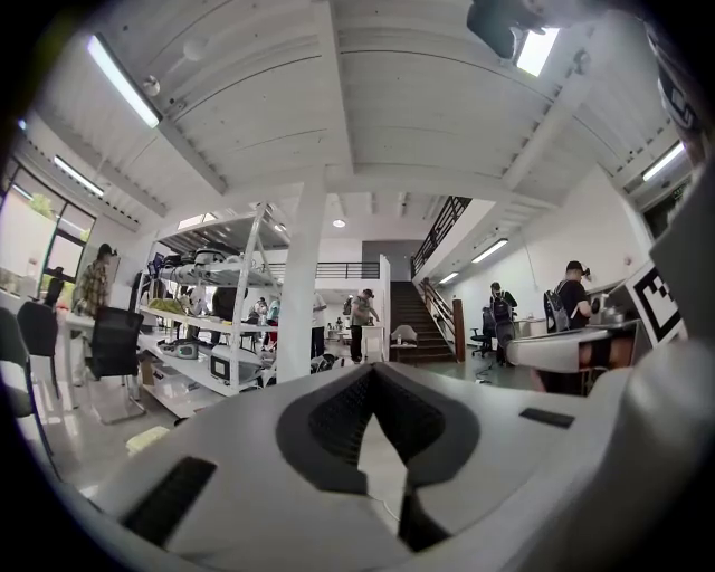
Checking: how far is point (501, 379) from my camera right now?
Its depth is about 157.3 centimeters.
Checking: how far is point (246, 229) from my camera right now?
Its depth is about 118.5 centimeters.
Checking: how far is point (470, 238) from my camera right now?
Its depth is about 278.7 centimeters.
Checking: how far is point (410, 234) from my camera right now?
Its depth is about 661.6 centimeters.
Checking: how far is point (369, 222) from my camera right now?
Its depth is about 672.8 centimeters.
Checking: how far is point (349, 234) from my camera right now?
Its depth is about 669.7 centimeters.
